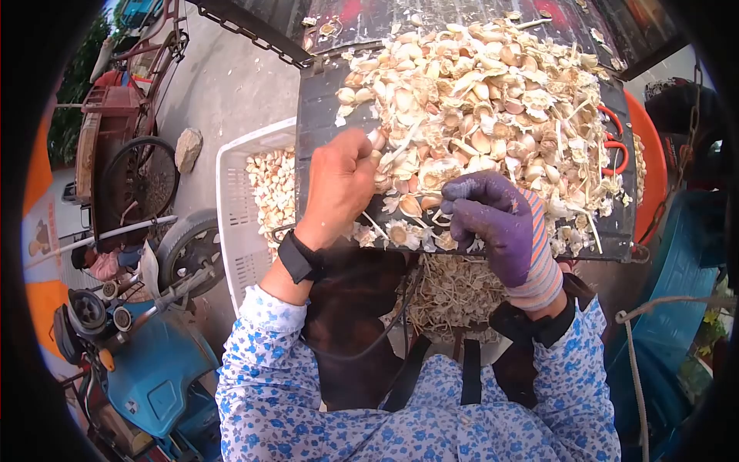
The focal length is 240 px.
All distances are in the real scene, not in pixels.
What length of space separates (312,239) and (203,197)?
1151mm

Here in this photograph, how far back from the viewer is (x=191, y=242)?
64.1cm

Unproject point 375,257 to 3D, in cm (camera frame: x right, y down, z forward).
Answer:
(-1.7, 4.7, 49.8)

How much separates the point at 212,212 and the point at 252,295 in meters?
0.647

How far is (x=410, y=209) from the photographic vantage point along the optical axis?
278mm

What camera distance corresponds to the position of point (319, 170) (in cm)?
21.4

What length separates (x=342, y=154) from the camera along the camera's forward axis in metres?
0.209

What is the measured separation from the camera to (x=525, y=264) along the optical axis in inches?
6.38

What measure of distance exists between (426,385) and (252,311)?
0.934 feet

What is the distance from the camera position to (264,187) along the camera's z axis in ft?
2.038

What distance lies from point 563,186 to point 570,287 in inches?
7.14

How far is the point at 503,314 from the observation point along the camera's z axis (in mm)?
238

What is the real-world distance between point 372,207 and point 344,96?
16.0 centimetres

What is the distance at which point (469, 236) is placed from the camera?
0.217 meters

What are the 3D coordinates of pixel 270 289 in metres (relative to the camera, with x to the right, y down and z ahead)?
(-0.114, 0.054, 0.215)

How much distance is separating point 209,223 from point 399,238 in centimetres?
73.2

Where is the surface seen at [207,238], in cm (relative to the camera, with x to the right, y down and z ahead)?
(-68.2, 1.2, 73.0)

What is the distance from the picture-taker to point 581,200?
0.705 ft
